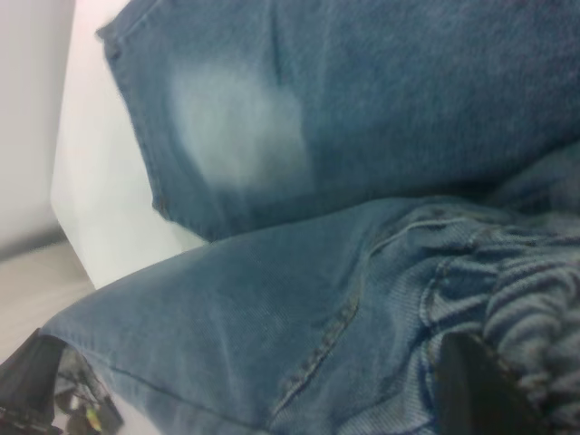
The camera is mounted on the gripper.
The spot at <104, 18> vs the spot at <66, 298>: is the first one nearer the camera? Answer yes or no.

yes

The spot at <66, 297> is how far from the spot at <22, 288>? Reply in plain English.

The distance separating the spot at <22, 288> and the spot at <66, 297> is roughly 8 cm.

what is distance of the spot at <66, 297> to the camera
Reply in plain English.

In this image, the depth of the spot at <66, 297> is roughly 110 cm.

what depth is the spot at <22, 288> at
Reply in plain English.

The depth at the spot at <22, 288> is 107 cm.

How far from the spot at <104, 18> is the spot at <66, 298>? Reply in plain English.

The straight-line distance between the spot at <66, 298> and the spot at <104, 18> is 74 cm.

